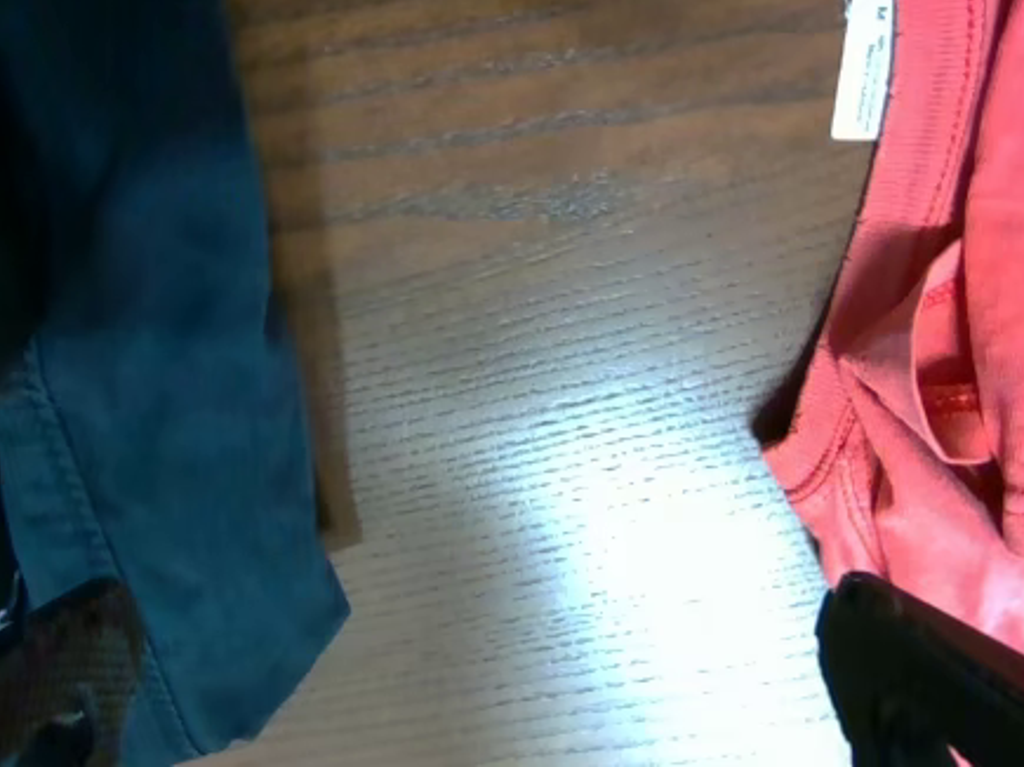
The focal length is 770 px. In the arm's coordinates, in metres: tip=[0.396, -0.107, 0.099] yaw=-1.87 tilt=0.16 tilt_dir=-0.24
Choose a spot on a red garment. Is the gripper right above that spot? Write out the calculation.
Red garment: at (1001, 457)
Going straight down, the gripper lands at: (482, 353)
Gap right in the image ~ 0.122 m
Gap up in the image ~ -0.017 m
Image right, in the arm's axes = (cos(yaw), sin(yaw)) = (cos(-1.87), sin(-1.87)) = (-0.295, -0.956)
Image up, in the arm's axes = (-sin(yaw), cos(yaw)) = (0.956, -0.295)
Move = gap right * image right + gap up * image up = 0.122 * (-0.295, -0.956) + (-0.017) * (0.956, -0.295) = (-0.052, -0.112) m
Goal = tip + move = (0.396, -0.107) + (-0.052, -0.112) = (0.344, -0.219) m
Distance to move = sqrt((-0.052)**2 + (-0.112)**2) = 0.123 m
Lined up (within 0.02 m)? 0.123 >= 0.02, so no
